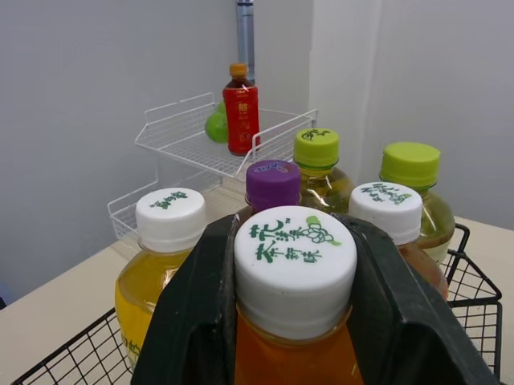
- the white cap near column 295, row 253 width (real): 1.1 in
- the purple-cap bottle near column 274, row 180 depth from viewpoint: 5.8 in
- closer to camera (the white cap near column 295, row 253 vs the yellow bottle near column 327, row 188): the white cap
